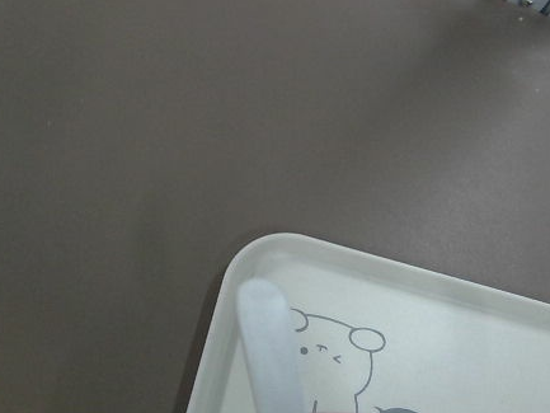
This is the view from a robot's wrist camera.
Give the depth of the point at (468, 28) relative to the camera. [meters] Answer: 0.411 m
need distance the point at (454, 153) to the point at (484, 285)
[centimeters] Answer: 8.5 cm
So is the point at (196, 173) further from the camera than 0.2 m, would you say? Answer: yes
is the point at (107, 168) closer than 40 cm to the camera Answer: yes
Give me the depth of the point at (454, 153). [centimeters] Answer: 36.2 cm
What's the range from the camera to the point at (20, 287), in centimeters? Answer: 28.2 cm
